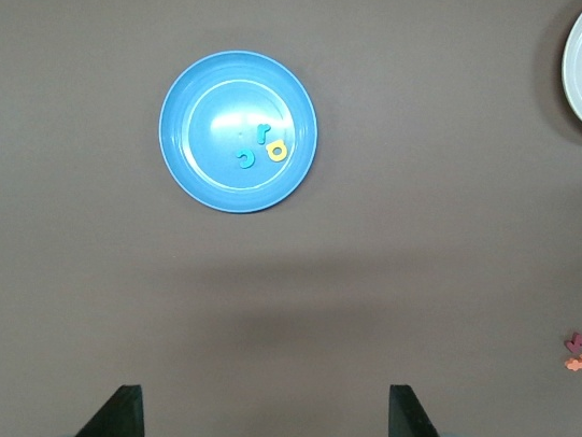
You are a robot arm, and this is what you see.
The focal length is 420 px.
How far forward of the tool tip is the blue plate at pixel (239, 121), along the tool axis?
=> 38.3 cm
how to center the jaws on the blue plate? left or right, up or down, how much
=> left by 6.0 cm, then up by 17.6 cm
